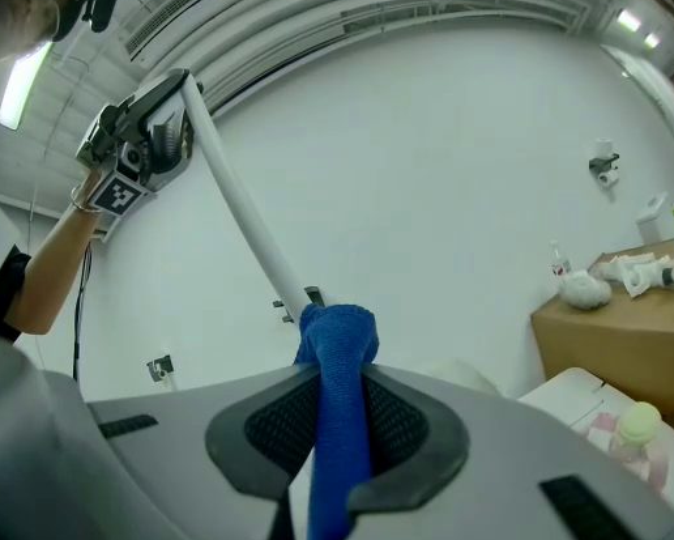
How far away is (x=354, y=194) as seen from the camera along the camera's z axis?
32.34 inches

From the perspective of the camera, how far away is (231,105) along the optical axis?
1.031m

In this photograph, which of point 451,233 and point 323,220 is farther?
point 323,220

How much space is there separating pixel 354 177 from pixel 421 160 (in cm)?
31.0

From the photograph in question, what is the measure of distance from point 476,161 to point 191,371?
73.87 inches

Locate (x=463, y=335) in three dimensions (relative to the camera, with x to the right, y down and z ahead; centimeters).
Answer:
(47.4, 24.9, 64.5)

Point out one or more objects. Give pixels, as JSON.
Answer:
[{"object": "cloth", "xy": [338, 371]}, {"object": "handle", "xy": [244, 200]}]

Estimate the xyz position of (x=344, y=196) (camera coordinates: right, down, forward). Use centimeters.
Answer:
(3.0, -32.2, 83.3)

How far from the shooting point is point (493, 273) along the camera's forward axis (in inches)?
25.10

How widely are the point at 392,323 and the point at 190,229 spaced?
127.5cm

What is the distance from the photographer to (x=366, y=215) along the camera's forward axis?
0.796 m

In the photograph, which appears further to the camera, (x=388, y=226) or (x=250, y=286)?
(x=250, y=286)

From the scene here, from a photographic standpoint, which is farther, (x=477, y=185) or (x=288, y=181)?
(x=288, y=181)

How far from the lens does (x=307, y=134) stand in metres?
0.931

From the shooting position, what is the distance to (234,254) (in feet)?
3.108

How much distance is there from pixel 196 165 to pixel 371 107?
123.1 cm

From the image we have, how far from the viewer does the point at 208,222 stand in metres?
1.029

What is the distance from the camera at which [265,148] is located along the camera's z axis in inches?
38.96
